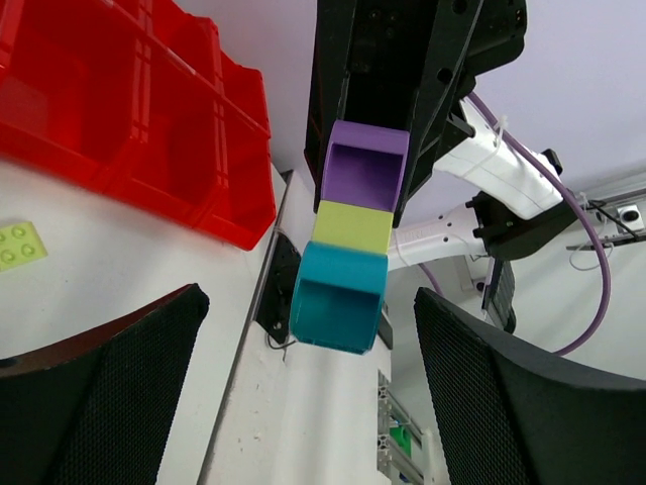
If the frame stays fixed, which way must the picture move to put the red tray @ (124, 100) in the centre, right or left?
right
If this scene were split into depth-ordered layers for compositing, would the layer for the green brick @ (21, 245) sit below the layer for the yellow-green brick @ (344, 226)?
yes
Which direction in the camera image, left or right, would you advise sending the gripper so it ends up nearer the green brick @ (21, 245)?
left
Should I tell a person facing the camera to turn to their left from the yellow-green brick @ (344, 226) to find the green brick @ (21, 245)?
no
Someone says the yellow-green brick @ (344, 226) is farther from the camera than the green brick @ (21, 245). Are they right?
no
